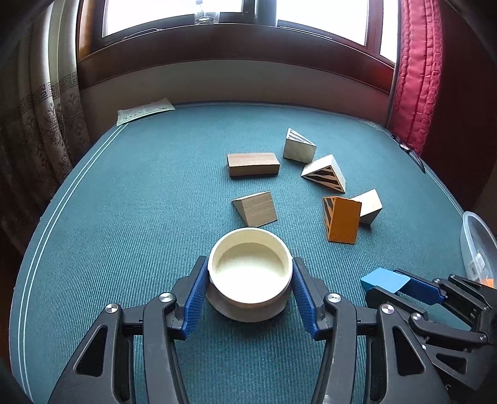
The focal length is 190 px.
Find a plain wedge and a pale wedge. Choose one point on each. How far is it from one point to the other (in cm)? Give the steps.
Plain wedge: pixel (256, 209), depth ≈ 16.7 cm
Pale wedge: pixel (369, 204), depth ≈ 17.2 cm
Gap in the image plane ≈ 12.0 cm
Depth gap = 17.2 - 16.7 = 0.5 cm
Distance = √(gap in the image plane² + depth gap²) = √(12.0² + 0.5²) = 12.0 cm
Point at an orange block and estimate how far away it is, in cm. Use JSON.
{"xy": [341, 219], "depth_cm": 16.0}
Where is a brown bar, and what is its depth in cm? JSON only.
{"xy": [253, 164], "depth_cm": 21.1}
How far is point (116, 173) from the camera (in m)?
0.211
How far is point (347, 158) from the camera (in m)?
0.276
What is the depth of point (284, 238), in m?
0.162
